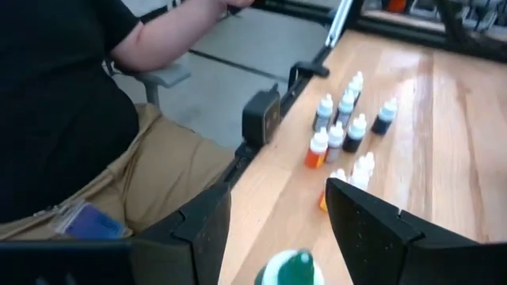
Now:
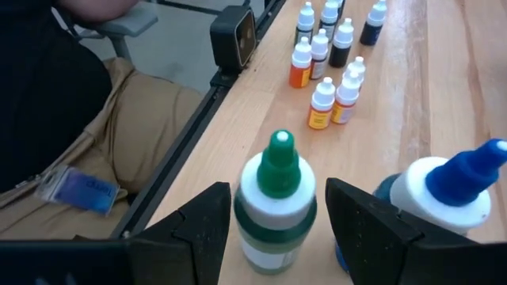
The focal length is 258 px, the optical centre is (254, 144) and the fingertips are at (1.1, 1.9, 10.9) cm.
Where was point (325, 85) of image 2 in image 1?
[338, 173]
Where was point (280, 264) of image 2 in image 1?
out of view
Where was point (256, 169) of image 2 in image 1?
[277, 271]
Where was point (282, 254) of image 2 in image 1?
out of view
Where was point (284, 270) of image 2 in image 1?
out of view
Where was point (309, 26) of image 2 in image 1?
[327, 115]
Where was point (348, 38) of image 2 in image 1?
[361, 131]
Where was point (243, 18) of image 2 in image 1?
[272, 104]
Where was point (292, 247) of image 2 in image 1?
out of view
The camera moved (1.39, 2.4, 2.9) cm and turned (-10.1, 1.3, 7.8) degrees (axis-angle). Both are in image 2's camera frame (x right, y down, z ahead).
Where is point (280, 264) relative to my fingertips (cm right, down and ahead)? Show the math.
Same point in image 1: out of view, so can't triangulate
Estimated depth ≈ 12.9 cm
Right of the camera = (x − centre x) × depth / focal length = (280 − 254) × 12.9 / 258 = 1.3 cm
Down from the camera = (y − centre y) × depth / focal length = (264 − 144) × 12.9 / 258 = 6.0 cm
Offset = (right, down, depth) − fingertips = (1.3, 6.0, 12.9) − (1.1, 1.9, 10.9) = (0.2, 4.1, 2.0) cm
Between the fingers? no
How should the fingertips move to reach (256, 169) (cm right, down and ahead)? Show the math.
Same point in image 1: (277, 271)
Lens distortion: small
Corrected for the turn = (277, 271) rotated by (10.1, -1.3, -7.8) degrees = (283, 215)
Disparity in y = 215 − 169 = 46 px
Pixels from centre = 215 − 144 = 71 px
Depth = (focal length × move down − pixels from centre × move ahead) / disparity = (258 × 2.4 − 71 × 2.9) / 46 = (619.2 − 205.9) / 46 = 413.3 / 46 = 9.0 cm
Right of the camera = (x − centre x) × depth / focal length = (256 − 254) × 9.0 / 258 = 0.1 cm
Down from the camera = (y − centre y) × depth / focal length = (169 − 144) × 9.0 / 258 = 0.9 cm
Offset = (right, down, depth) − fingertips = (0.1, 0.9, 9.0) − (1.1, 1.9, 10.9) = (-1.0, -1.0, -1.9) cm
Between the fingers? maybe
